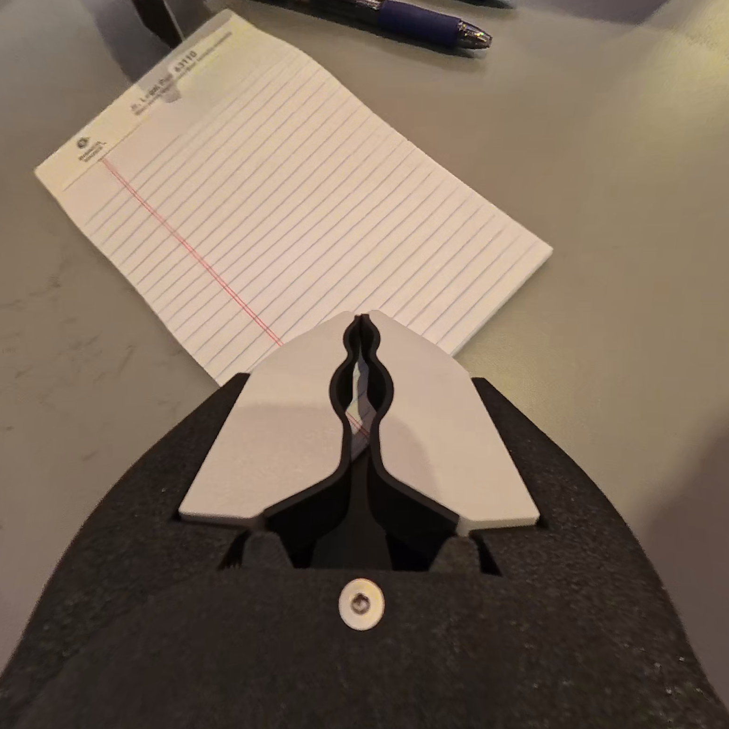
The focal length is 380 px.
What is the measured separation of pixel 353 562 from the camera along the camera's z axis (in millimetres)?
136

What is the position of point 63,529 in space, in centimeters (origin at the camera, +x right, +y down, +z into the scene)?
(-11.5, 6.2, 14.9)

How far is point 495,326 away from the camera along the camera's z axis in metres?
0.144

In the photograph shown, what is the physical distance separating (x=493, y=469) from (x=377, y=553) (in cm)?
7.8

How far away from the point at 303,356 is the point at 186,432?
3.5 centimetres

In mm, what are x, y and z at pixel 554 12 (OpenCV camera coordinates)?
(89, -166, 166)

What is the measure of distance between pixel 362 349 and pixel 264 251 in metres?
0.066

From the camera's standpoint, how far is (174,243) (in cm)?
16.5

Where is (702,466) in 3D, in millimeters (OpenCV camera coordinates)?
(113, 33, 129)

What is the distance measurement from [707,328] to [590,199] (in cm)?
6.5

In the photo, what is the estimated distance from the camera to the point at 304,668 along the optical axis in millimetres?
46

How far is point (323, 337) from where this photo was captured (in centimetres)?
11.1

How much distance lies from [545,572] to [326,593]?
3.3cm

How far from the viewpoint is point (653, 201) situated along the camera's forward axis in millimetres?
146

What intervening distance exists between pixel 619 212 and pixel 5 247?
0.272 meters

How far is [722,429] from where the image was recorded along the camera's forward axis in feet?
0.426

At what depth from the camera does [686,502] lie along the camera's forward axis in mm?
127

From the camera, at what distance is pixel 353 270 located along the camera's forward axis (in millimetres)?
154
